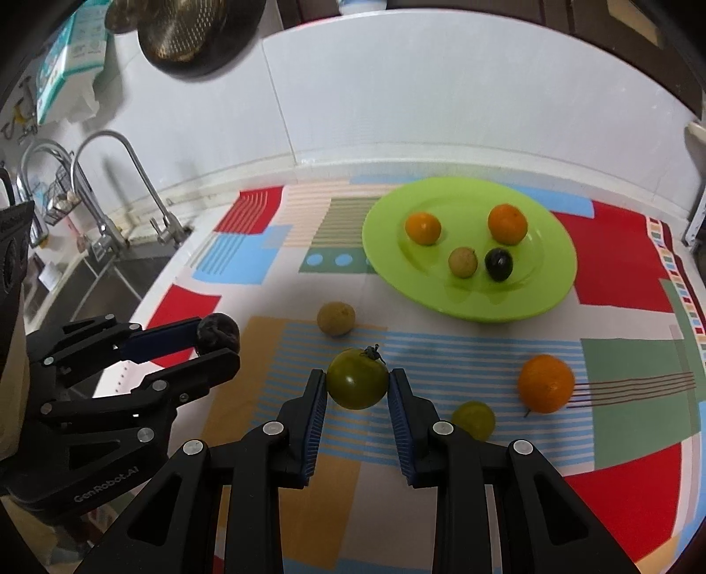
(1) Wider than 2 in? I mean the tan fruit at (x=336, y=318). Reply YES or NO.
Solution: NO
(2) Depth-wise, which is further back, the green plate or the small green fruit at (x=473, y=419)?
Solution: the green plate
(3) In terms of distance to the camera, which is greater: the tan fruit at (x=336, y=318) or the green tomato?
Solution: the tan fruit
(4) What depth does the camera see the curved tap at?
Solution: 11.6 in
